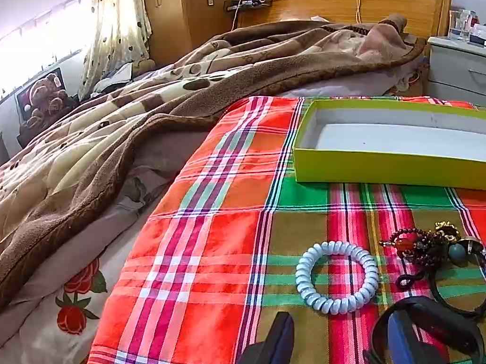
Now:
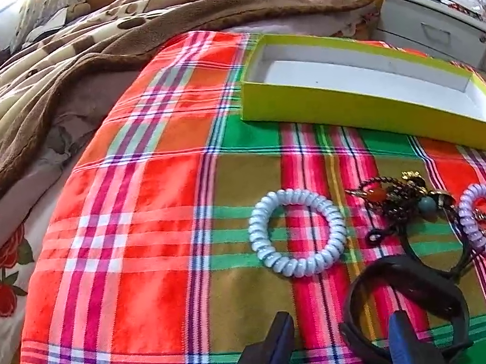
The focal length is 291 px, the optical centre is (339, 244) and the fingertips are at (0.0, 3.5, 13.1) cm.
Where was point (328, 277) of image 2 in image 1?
[360, 315]
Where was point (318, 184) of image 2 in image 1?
[359, 237]
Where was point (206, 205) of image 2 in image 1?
[262, 254]
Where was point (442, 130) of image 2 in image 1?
[478, 179]
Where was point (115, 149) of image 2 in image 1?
[187, 204]
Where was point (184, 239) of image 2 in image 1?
[242, 280]
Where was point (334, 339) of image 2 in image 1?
out of view
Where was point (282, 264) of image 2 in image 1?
[320, 303]
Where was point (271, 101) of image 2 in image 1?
[321, 165]
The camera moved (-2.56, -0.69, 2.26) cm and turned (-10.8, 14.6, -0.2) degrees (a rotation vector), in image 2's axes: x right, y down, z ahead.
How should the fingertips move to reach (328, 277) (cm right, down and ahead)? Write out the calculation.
Match in image 1: (360, 315)
Lens distortion: small
Corrected for the turn = (360, 315) rotated by (10.8, -14.6, 0.2) degrees = (285, 259)
Parallax in x = 285 - 328 = -43 px
Pixels from centre = 285 - 339 = -54 px
Depth = (focal length * move right - pixels from centre * move ahead) / parallax = (291 * (-2.56) - (-54) * 2.26) / (-43) = (-744.96 - (-122.04)) / (-43) = -622.92 / (-43) = 14.5 cm
Right of the camera = (x - centre x) * depth / focal length = (328 - 339) * 14.5 / 291 = -0.5 cm
Down from the camera = (y - centre y) * depth / focal length = (277 - 244) * 14.5 / 291 = 1.6 cm
Offset = (right, down, depth) - fingertips = (-0.5, 1.6, 14.5) - (0.0, 3.5, 13.1) = (-0.5, -1.9, 1.4) cm
Between the fingers? no
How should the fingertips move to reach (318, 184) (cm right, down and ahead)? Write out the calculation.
Match in image 1: (359, 237)
Lens distortion: small
Corrected for the turn = (359, 237) rotated by (10.8, -14.6, 0.2) degrees = (284, 180)
Parallax in x = 284 - 318 = -34 px
Pixels from centre = 284 - 339 = -55 px
Depth = (focal length * move right - pixels from centre * move ahead) / parallax = (291 * (-2.56) - (-55) * 2.26) / (-34) = (-744.96 - (-124.3)) / (-34) = -620.66 / (-34) = 18.3 cm
Right of the camera = (x - centre x) * depth / focal length = (318 - 339) * 18.3 / 291 = -1.3 cm
Down from the camera = (y - centre y) * depth / focal length = (184 - 244) * 18.3 / 291 = -3.8 cm
Offset = (right, down, depth) - fingertips = (-1.3, -3.8, 18.3) - (0.0, 3.5, 13.1) = (-1.3, -7.3, 5.2) cm
Between the fingers? no
